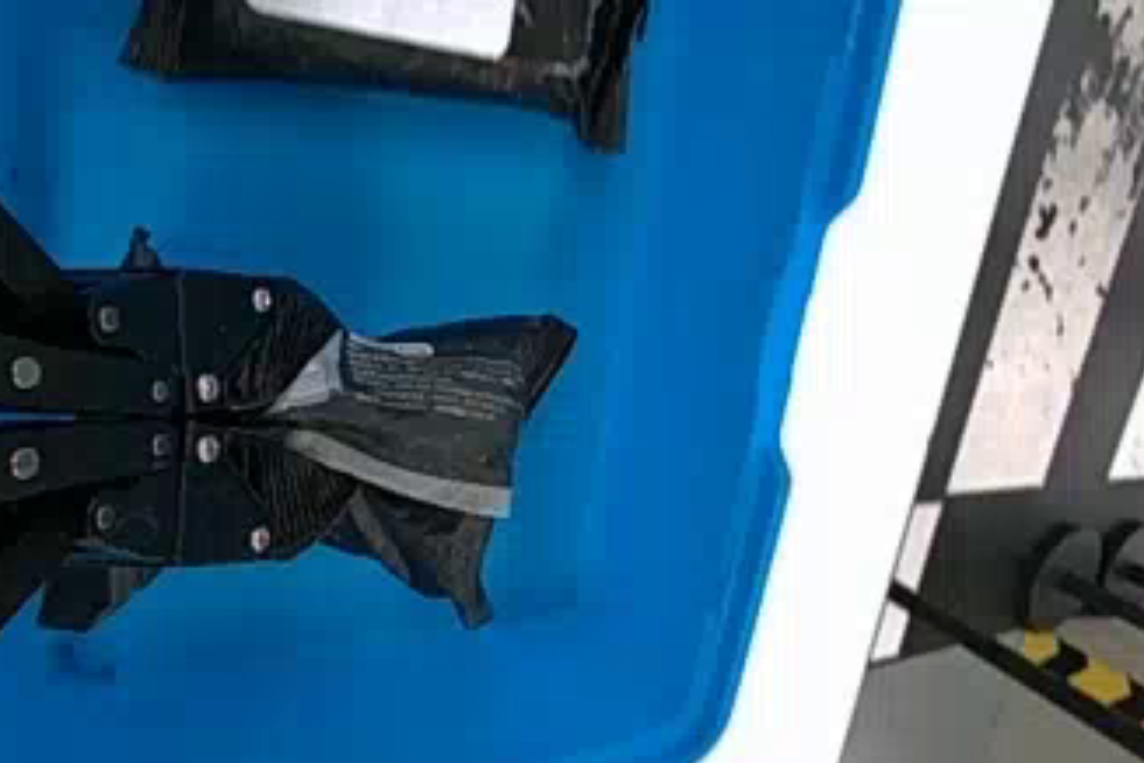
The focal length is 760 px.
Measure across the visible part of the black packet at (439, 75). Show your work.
Physical span ≈ 12.5 cm
Edge pixels: (162, 75), (627, 75)
Apparent span = 627 - 162 = 465 px
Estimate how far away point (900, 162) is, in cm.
33.0
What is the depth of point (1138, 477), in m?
2.21
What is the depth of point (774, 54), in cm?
22.6
